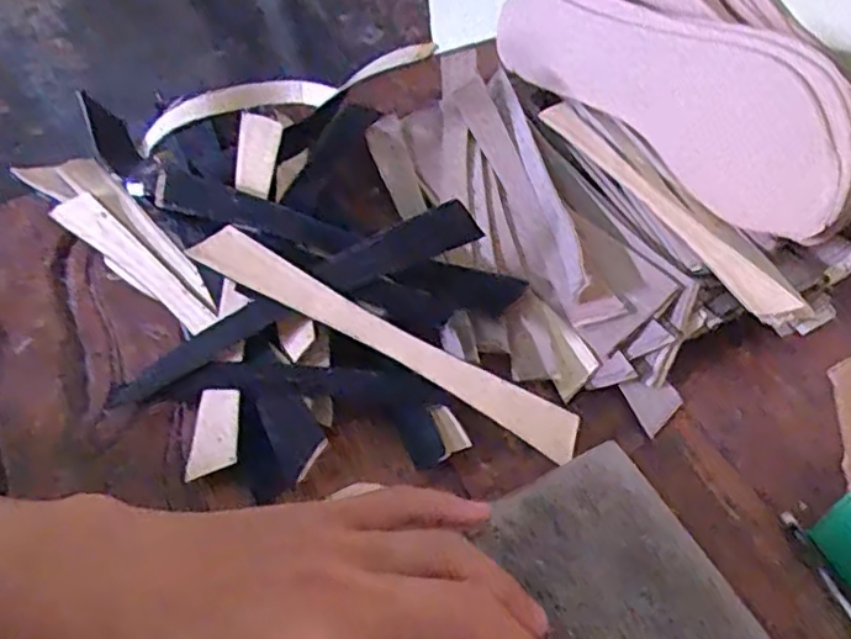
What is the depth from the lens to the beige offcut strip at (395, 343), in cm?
32.2
